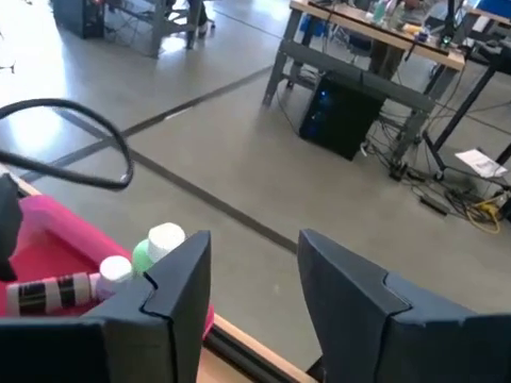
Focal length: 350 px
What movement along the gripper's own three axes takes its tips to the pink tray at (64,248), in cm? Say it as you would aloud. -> Twenty-one centimetres left, sixteen centimetres down, twenty-seven centimetres forward.
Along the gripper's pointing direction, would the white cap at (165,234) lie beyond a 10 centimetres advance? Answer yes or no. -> Yes.
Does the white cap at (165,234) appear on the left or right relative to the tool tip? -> Left.
